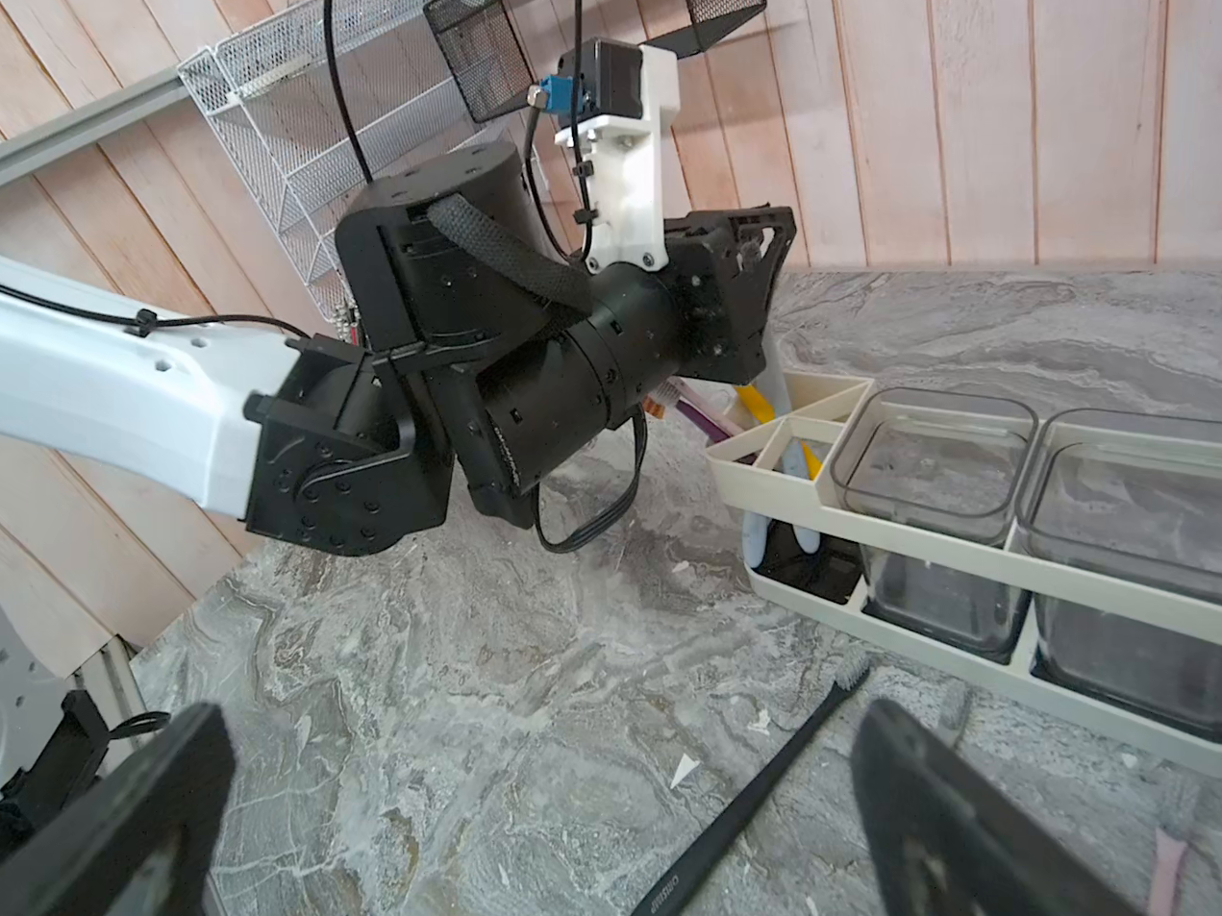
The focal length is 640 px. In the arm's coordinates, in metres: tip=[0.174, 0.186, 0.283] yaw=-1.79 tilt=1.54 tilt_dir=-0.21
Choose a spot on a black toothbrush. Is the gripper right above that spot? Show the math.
Black toothbrush: pixel (688, 872)
Where the gripper would land: below the picture
Offset right in the picture ≈ -0.045 m
Offset up in the picture ≈ 0.110 m
Picture right, in the arm's axes = (cos(yaw), sin(yaw)) = (cos(-1.79), sin(-1.79)) = (-0.217, -0.976)
Picture up, in the arm's axes = (-sin(yaw), cos(yaw)) = (0.976, -0.217)
Move = offset right × picture right + offset up × picture up = -0.045 × (-0.217, -0.976) + 0.110 × (0.976, -0.217) = (0.117, 0.020) m
Target = tip + move = (0.174, 0.186) + (0.117, 0.020) = (0.291, 0.206) m
Distance to move = √(0.117² + 0.020²) = 0.119 m
Lined up (within 0.02 m)? 0.119 ≥ 0.02, so no
